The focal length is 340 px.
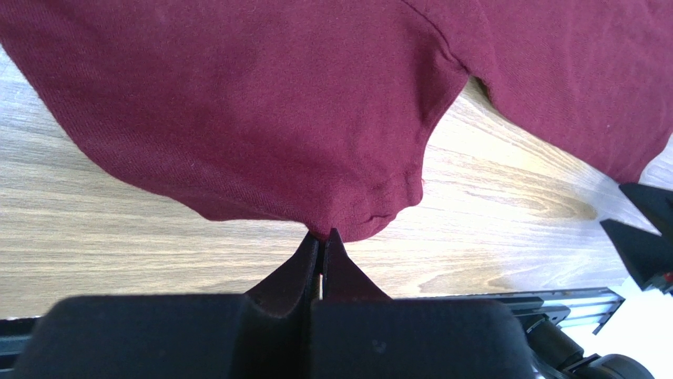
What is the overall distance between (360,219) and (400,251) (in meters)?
0.07

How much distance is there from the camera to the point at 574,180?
34.5 cm

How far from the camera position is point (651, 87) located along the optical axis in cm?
31.9

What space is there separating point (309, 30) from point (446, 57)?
0.259 ft

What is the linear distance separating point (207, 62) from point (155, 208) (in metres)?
0.08

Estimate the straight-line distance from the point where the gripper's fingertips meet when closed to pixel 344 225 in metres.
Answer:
0.07

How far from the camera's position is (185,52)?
0.14 metres

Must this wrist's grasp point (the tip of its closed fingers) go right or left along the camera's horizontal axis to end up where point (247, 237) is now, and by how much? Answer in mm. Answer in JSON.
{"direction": "left", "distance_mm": 48}

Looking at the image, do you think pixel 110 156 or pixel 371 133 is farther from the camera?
pixel 371 133

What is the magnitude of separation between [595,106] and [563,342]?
0.31 m

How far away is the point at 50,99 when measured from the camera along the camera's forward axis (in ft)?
0.41

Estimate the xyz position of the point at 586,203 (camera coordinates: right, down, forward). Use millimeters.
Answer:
(281, 10, 383)

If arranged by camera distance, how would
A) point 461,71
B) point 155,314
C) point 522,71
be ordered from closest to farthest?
point 155,314 → point 461,71 → point 522,71

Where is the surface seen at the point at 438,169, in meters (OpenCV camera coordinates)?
(0.072, -0.018, 0.245)

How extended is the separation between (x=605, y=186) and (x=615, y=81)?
5.68 inches

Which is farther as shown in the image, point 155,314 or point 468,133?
point 468,133

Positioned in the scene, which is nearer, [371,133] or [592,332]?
[371,133]

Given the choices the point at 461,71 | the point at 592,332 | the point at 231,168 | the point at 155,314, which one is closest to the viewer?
the point at 155,314

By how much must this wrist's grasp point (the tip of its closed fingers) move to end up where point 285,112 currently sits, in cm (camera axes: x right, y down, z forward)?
(-2.0, -5.8, 1.7)

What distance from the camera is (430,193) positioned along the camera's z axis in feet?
0.83

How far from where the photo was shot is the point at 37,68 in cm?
12.1

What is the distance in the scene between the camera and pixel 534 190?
318 millimetres

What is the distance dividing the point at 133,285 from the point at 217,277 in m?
0.04

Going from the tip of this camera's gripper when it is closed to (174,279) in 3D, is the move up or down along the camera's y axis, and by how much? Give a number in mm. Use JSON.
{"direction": "down", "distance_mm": 29}

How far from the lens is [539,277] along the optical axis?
42.9 centimetres

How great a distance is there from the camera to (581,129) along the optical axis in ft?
0.98

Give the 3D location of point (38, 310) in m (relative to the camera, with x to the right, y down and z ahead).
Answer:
(-0.147, 0.057, 0.166)
